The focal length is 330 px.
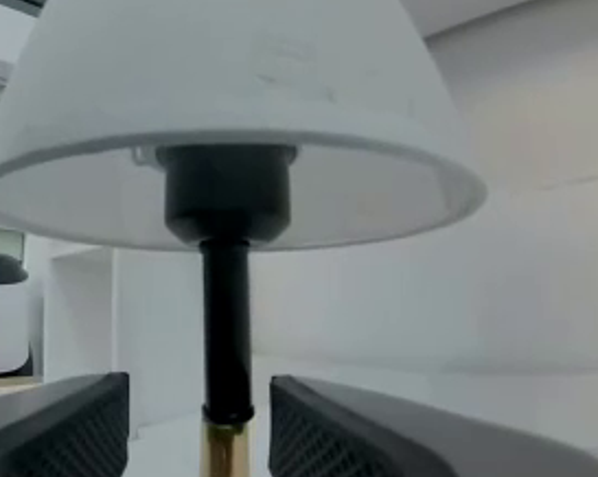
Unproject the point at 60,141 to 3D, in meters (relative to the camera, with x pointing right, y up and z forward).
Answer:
(-0.046, 0.020, 0.051)

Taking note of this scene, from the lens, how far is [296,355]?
0.48m

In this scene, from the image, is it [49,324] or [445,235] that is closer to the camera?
[445,235]

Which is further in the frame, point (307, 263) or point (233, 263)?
point (307, 263)

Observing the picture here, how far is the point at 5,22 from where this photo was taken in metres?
1.30

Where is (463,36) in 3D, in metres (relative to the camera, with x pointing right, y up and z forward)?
(0.230, 0.254, 0.399)

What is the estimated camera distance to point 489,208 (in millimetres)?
382

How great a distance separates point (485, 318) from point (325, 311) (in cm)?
20.0

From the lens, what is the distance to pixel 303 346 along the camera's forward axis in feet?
1.57

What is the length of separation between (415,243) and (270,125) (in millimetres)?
392

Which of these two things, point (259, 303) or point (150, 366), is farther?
point (259, 303)

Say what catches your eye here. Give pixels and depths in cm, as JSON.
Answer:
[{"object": "slim stem", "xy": [222, 300], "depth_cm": 10.1}]

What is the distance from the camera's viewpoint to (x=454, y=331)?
1.271ft

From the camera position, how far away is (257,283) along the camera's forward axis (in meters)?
0.53

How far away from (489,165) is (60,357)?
72.9cm

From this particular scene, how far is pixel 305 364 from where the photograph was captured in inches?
18.60

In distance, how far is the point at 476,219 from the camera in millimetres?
389

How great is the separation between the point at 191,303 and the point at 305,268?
17.2 centimetres
